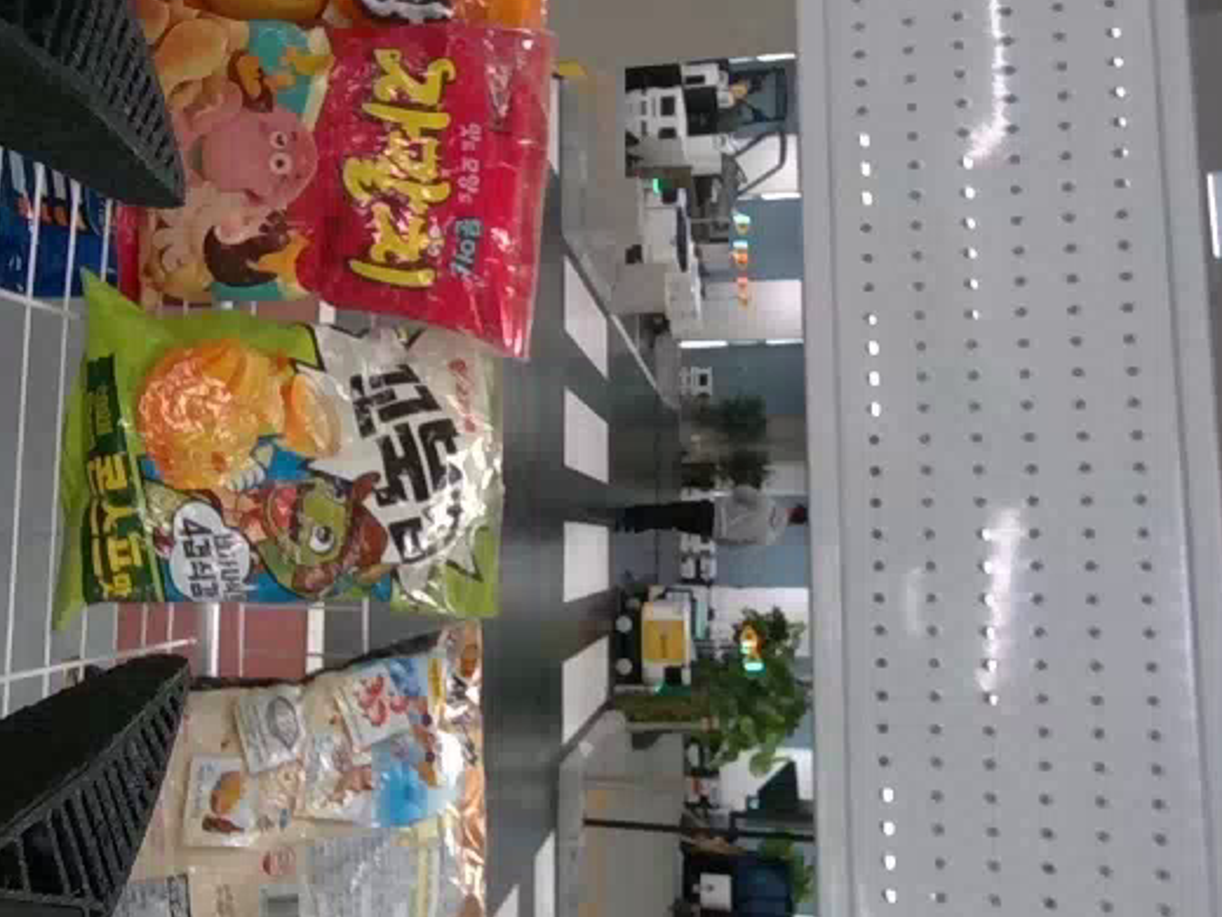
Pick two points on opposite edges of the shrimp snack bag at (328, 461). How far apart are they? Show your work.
True span ≈ 21.8 cm
Endpoints: (62, 450), (498, 469)
Span in pixels = sqrt((498 - 62)^2 + (469 - 450)^2) = 436 px
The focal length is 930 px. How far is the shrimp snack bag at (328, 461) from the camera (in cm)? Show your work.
Depth = focal length * true span / span in pixels = 930 * 21.8 / 436 = 46.5 cm
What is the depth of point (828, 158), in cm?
49.1
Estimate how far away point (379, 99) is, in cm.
46.1
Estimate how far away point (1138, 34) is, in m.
0.476
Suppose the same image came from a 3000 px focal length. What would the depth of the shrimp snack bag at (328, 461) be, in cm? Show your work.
Depth = focal length * true span / span in pixels = 3000 * 21.8 / 436 = 150.0 cm
